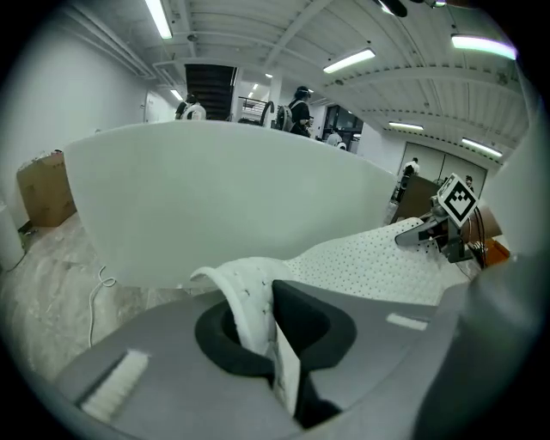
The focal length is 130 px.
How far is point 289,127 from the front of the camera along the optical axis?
5.170ft

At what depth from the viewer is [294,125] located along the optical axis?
5.202 feet

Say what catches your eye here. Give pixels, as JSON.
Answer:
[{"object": "mat", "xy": [379, 262]}, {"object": "tub wall", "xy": [215, 198]}]

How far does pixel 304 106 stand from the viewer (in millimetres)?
1462
